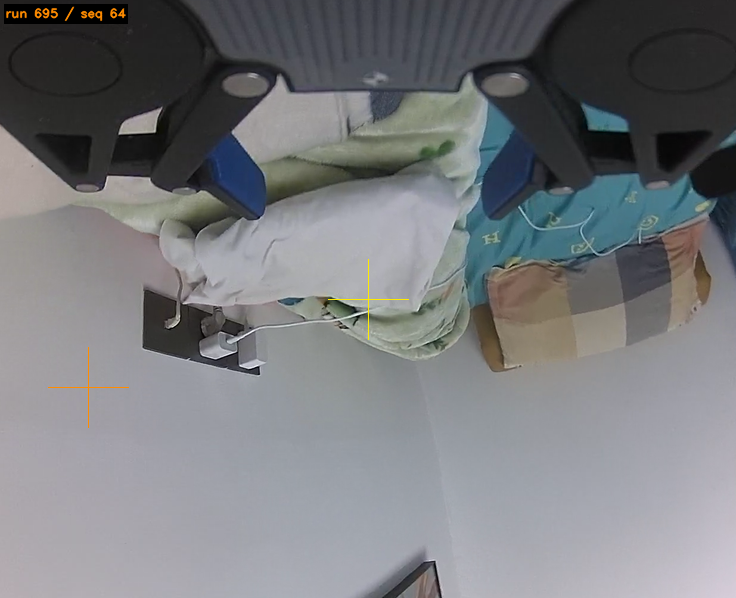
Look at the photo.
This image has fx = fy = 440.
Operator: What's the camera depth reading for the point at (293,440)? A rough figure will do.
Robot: around 76 centimeters
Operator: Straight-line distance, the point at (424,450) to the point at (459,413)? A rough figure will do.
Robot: around 21 centimeters
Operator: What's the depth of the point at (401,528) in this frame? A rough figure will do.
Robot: around 106 centimeters
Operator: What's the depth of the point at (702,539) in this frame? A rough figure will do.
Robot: around 104 centimeters
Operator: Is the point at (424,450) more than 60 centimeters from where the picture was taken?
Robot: yes
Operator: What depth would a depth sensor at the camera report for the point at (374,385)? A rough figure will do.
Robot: around 119 centimeters
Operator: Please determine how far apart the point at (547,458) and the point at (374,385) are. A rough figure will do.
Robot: around 71 centimeters
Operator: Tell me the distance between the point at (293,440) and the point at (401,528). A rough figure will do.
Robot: around 52 centimeters
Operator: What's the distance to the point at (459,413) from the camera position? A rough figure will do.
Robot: around 154 centimeters
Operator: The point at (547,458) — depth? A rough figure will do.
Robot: around 137 centimeters
